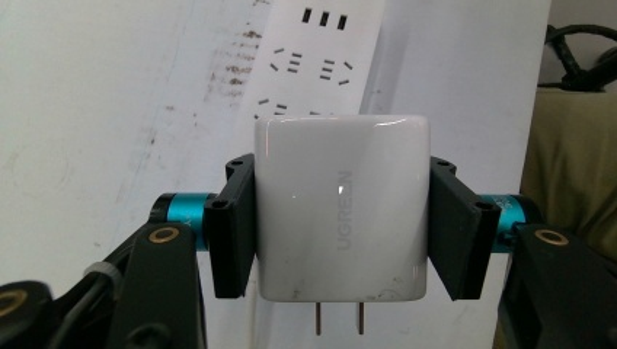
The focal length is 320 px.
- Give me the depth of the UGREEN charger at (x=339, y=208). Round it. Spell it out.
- seven centimetres
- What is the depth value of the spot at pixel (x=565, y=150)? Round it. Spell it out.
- thirty-six centimetres
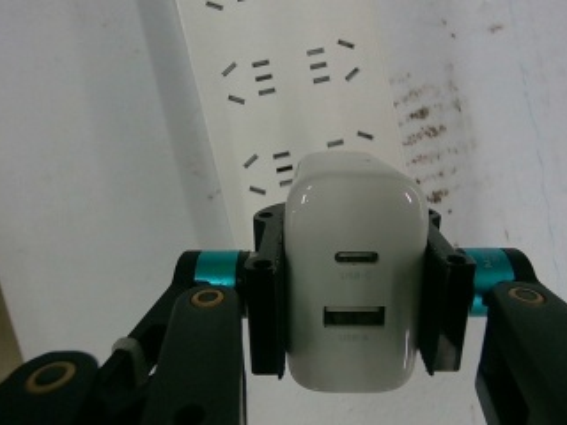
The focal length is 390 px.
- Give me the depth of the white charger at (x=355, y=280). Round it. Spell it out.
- eight centimetres
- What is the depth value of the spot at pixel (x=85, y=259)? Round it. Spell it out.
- twenty-one centimetres
